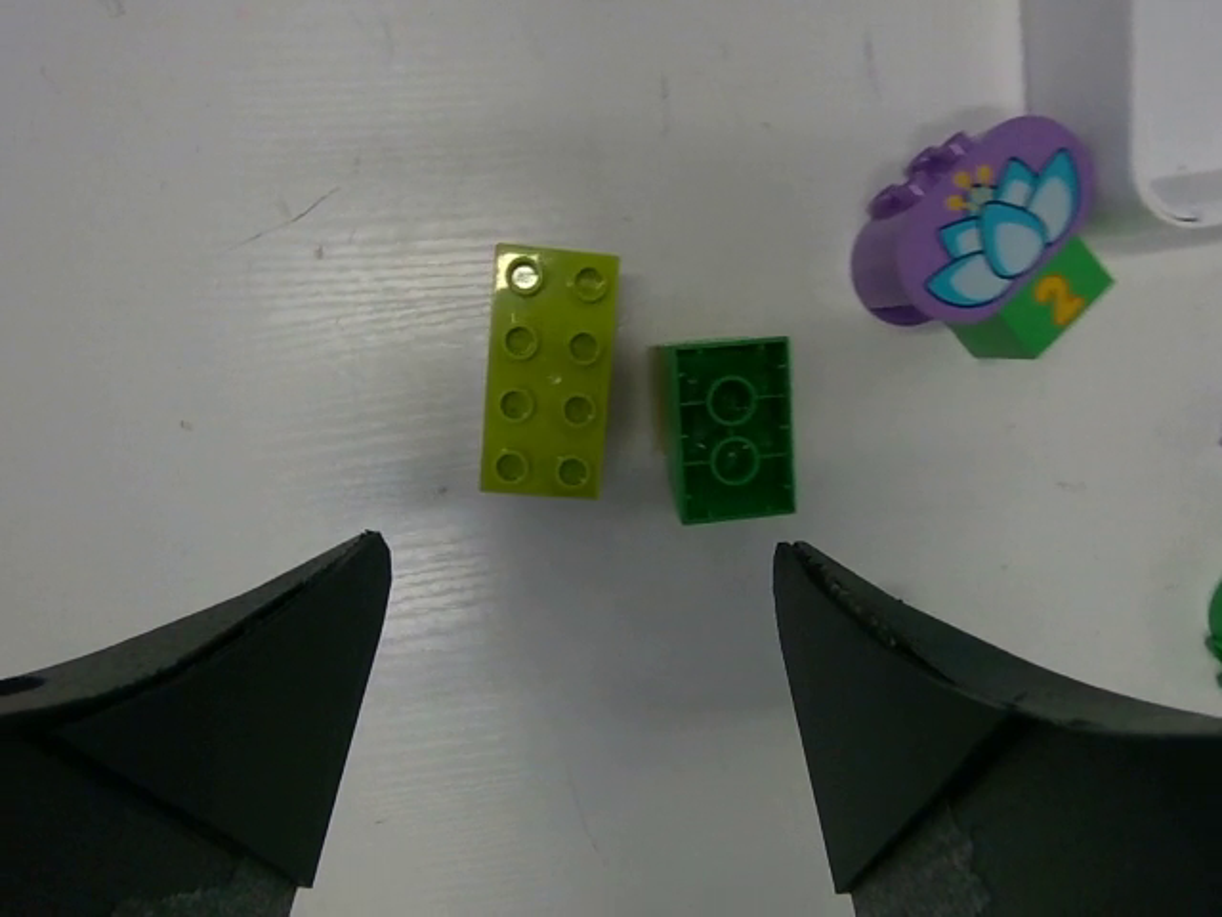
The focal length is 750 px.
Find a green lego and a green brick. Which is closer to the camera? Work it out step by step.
Green lego: at (554, 297), depth ≈ 18.8 cm
Green brick: at (1072, 281), depth ≈ 21.0 cm
Compare the depths: 18.8 < 21.0
Answer: green lego
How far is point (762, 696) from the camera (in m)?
0.254
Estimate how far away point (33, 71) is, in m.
0.203
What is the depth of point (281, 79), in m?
0.209
